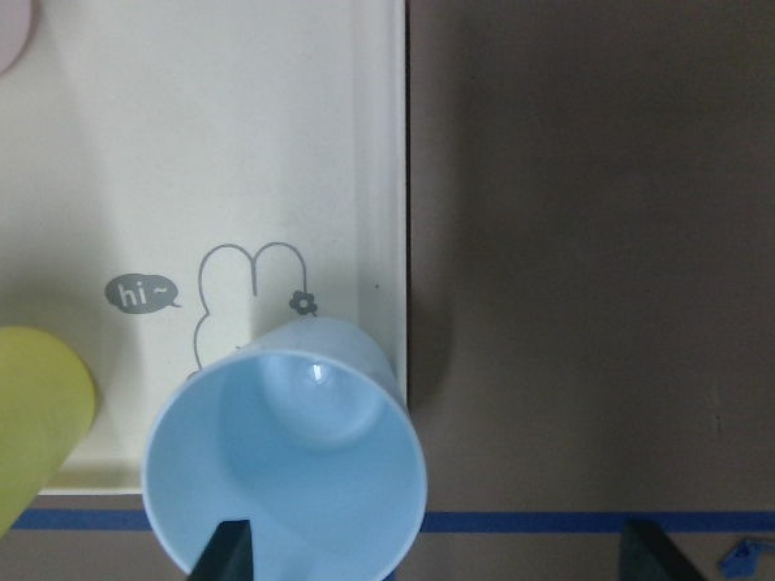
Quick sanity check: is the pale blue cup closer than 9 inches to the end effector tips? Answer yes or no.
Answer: Yes
